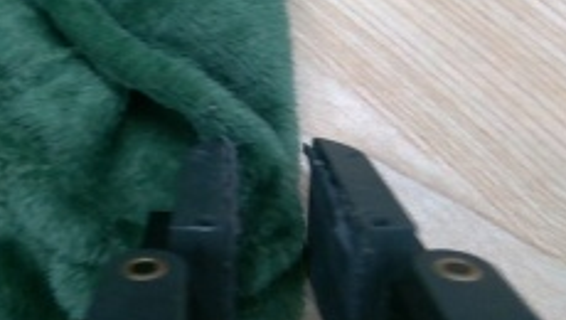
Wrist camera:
Q1. Looking at this photo, what's the depth of pixel x=252, y=276 in m?
A1. 0.087

Q2. Okay, how far behind pixel x=92, y=121 does pixel x=375, y=28 sit in m?
A2. 0.038

Q3. Guess how far pixel x=163, y=50 is from the lens. Measure in m.
A3. 0.099

Q4. From pixel x=252, y=276, how far is pixel x=92, y=121 in m?
A4. 0.040

Q5. Between pixel x=247, y=13 and pixel x=508, y=148, what's closest to the camera?
A5. pixel x=247, y=13

